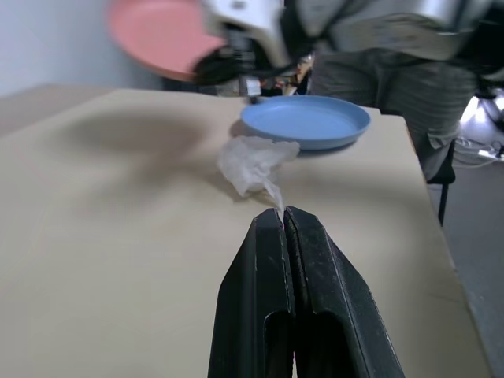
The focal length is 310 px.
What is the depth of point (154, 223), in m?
0.279
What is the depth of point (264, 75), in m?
0.290
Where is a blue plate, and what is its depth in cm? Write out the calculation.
Position in the image: (317, 122)
Edge pixels: (244, 122), (369, 122)
Size in pixels = 369 - 244 = 125 px
Physical size ~ 17.9 cm
Distance from the camera = focal length * physical size / size in pixels = 310 * 17.9 / 125 = 44.4 cm
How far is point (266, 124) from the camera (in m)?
0.465
